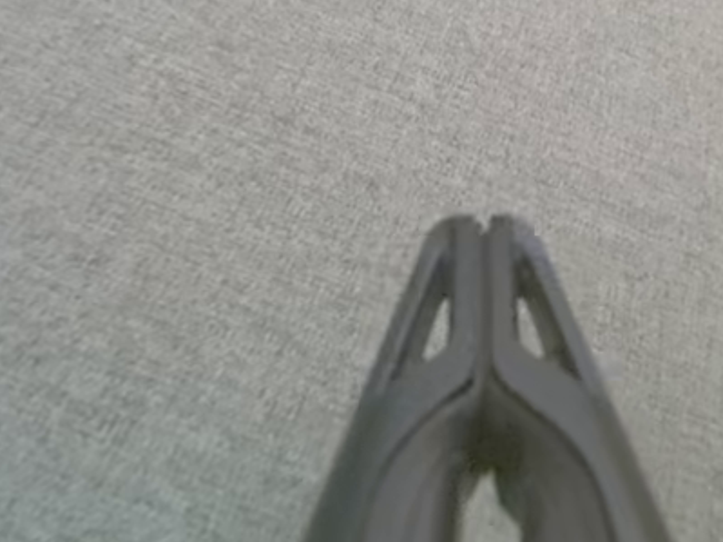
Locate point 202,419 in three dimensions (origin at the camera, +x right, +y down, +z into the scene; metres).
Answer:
(-0.024, 0.022, 0.142)

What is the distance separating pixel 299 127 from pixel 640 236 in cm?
7.3

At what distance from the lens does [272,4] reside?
7.68 inches

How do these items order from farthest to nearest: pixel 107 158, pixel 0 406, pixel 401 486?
pixel 107 158, pixel 0 406, pixel 401 486

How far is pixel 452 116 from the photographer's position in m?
0.19

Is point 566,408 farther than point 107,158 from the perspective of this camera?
No

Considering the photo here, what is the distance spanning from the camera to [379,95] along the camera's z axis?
0.19 m

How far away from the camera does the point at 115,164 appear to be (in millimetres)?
163

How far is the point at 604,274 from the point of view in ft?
0.56

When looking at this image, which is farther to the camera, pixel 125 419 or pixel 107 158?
pixel 107 158

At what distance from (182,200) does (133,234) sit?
0.01 metres

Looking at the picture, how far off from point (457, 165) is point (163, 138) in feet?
0.19

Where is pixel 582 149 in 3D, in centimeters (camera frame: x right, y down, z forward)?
(4.9, -2.7, 19.0)

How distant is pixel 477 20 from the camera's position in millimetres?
209

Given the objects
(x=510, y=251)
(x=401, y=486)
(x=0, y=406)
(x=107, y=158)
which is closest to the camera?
(x=401, y=486)

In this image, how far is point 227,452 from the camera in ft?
0.46

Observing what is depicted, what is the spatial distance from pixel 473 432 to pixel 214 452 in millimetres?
71

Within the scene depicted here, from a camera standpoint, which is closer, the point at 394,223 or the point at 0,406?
the point at 0,406

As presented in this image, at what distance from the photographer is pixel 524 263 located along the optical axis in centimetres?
9.6

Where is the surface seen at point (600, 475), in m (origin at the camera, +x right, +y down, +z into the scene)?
(0.019, 0.016, 0.070)

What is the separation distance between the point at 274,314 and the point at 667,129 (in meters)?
0.11

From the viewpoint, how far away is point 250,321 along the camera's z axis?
152 mm
